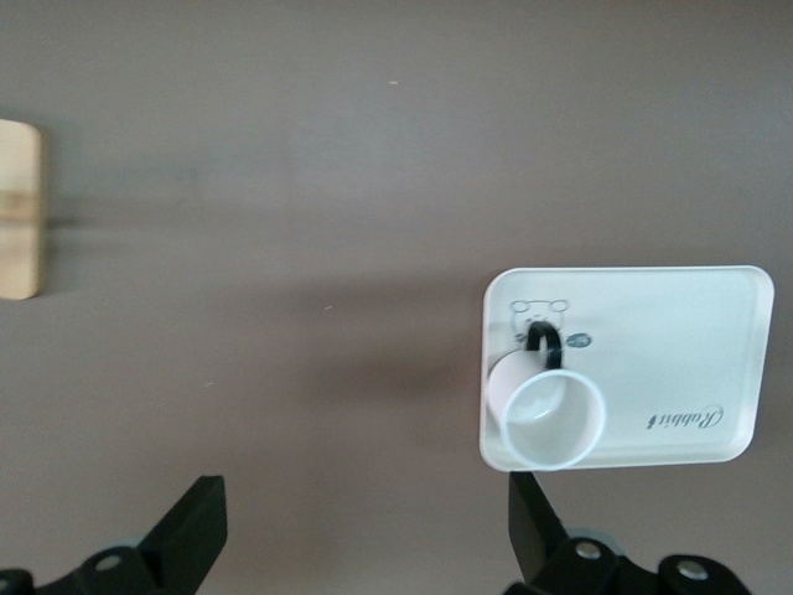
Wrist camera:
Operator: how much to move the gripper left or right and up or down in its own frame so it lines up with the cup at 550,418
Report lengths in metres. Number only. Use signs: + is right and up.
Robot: [0.168, -0.089]
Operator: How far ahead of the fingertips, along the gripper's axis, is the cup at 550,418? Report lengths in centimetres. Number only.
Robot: 33.5
